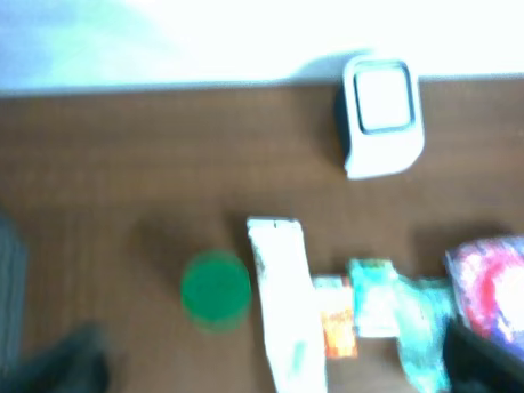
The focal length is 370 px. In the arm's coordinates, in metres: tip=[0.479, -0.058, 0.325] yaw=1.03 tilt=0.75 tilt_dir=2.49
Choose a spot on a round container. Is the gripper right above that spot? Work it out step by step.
Round container: at (215, 287)
Where the gripper would land: (239, 319)
Offset right in the image ≈ -0.026 m
Offset up in the image ≈ 0.029 m
Image right, in the arm's axes = (cos(yaw), sin(yaw)) = (cos(1.03), sin(1.03)) = (0.515, 0.857)
Image up, in the arm's axes = (-sin(yaw), cos(yaw)) = (-0.857, 0.515)
Move = offset right × image right + offset up × image up = -0.026 × (0.515, 0.857) + 0.029 × (-0.857, 0.515) = (-0.038, -0.007) m
Goal = tip + move = (0.479, -0.058) + (-0.038, -0.007) = (0.441, -0.065) m
Length of the move = √((-0.038)² + (-0.007)²) = 0.039 m
Lined up (within 0.02 m)? 0.039 ≥ 0.02, so no
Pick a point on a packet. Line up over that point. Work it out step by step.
Packet: at (290, 313)
Where the gripper would land: (239, 319)
Offset right in the image ≈ 0.051 m
Offset up in the image ≈ 0.007 m
Image right, in the arm's axes = (cos(yaw), sin(yaw)) = (cos(1.03), sin(1.03)) = (0.515, 0.857)
Image up, in the arm's axes = (-sin(yaw), cos(yaw)) = (-0.857, 0.515)
Move = offset right × image right + offset up × image up = 0.051 × (0.515, 0.857) + 0.007 × (-0.857, 0.515) = (0.020, 0.047) m
Goal = tip + move = (0.479, -0.058) + (0.020, 0.047) = (0.499, -0.011) m
Length of the move = √(0.020² + 0.047²) = 0.051 m
Lined up already (within 0.02 m)? 0.051 ≥ 0.02, so no
